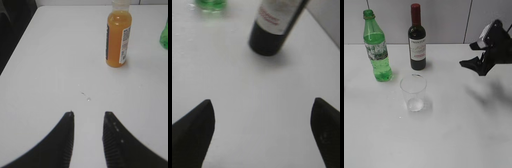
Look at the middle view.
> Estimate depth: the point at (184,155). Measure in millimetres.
Estimated at 82 millimetres.
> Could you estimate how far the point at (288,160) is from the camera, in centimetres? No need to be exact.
Roughly 21 centimetres from the viewpoint.
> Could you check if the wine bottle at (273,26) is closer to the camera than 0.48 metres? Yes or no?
Yes.
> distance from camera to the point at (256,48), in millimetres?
Close to 280 millimetres.
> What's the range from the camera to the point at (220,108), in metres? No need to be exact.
The point at (220,108) sits about 0.22 metres away.
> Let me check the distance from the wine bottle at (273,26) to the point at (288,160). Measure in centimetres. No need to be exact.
18 centimetres
